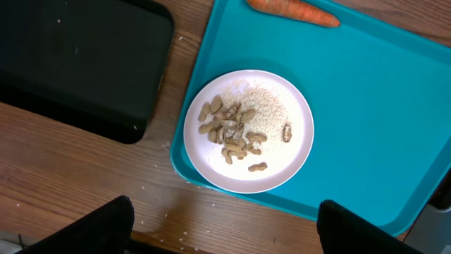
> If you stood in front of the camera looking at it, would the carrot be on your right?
no
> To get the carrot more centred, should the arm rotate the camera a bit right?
yes
